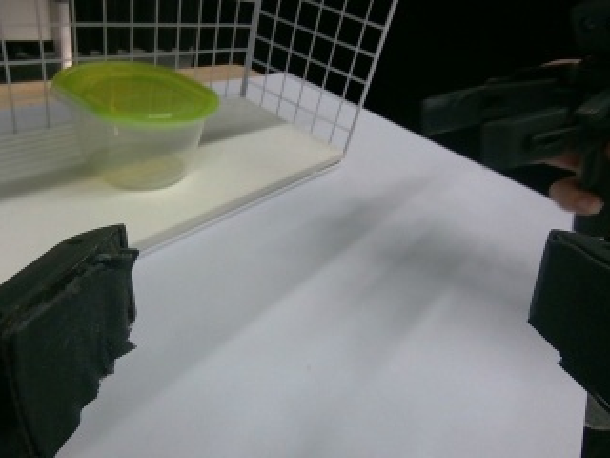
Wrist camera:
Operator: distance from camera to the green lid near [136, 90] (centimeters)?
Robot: Around 29.8 centimeters.
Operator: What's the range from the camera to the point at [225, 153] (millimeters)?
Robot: Around 371 millimeters.
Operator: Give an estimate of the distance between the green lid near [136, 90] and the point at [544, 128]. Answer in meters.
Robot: Around 0.267 meters.
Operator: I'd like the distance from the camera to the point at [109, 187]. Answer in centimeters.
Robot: Around 28.6 centimeters.
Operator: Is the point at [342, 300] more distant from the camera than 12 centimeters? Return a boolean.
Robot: True
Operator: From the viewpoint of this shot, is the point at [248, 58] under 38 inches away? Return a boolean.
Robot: True
